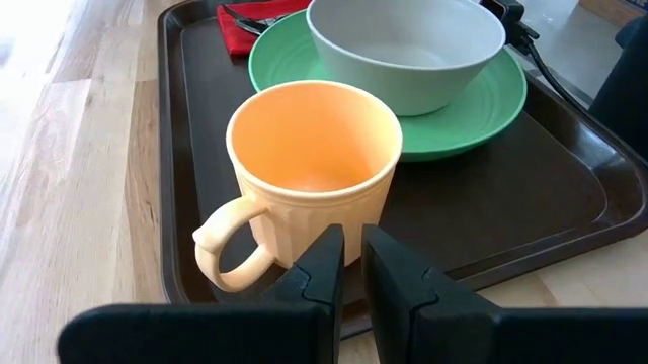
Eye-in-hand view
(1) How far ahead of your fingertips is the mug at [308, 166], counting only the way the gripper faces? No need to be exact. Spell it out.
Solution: Twelve centimetres
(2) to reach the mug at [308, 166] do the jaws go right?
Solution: Nope
